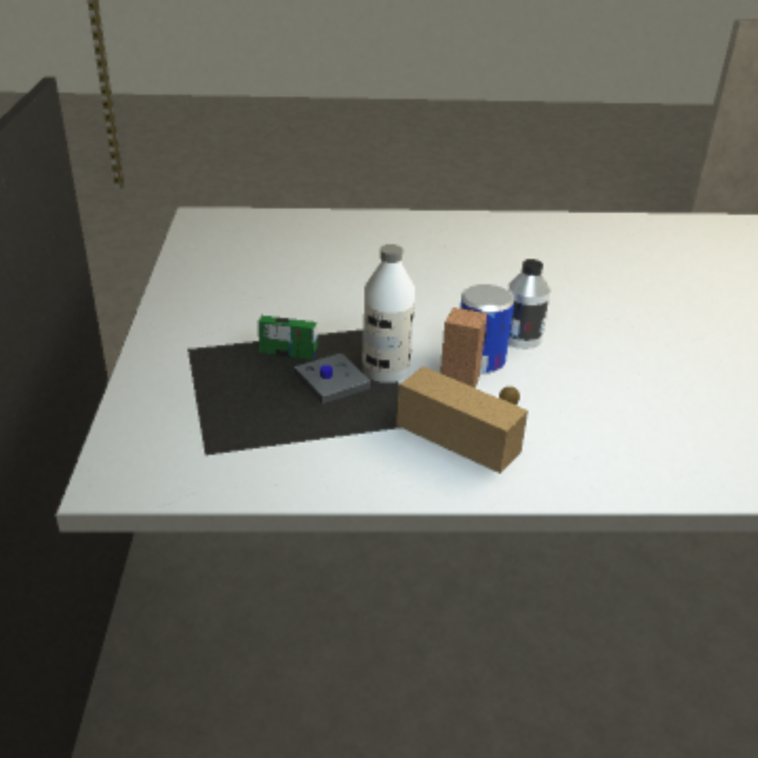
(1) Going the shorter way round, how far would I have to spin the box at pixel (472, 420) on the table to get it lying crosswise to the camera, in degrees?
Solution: 36
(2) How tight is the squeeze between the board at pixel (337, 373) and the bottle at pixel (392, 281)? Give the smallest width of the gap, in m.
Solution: 0.010
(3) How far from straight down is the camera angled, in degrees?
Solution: 56
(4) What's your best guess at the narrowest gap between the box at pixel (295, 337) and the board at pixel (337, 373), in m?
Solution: 0.020
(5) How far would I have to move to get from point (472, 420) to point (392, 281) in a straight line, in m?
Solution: 0.223
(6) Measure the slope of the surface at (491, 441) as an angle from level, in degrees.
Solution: 90
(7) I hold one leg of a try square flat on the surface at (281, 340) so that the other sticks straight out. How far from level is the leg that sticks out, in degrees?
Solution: 0
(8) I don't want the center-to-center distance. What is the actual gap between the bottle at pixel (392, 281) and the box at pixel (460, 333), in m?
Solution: 0.050
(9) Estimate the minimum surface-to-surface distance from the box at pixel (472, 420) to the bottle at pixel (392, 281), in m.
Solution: 0.068
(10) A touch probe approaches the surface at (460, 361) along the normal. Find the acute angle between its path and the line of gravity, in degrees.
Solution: 90
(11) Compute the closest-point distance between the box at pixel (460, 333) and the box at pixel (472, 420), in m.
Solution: 0.053
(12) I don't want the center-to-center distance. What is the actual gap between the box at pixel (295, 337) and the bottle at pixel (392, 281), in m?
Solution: 0.073
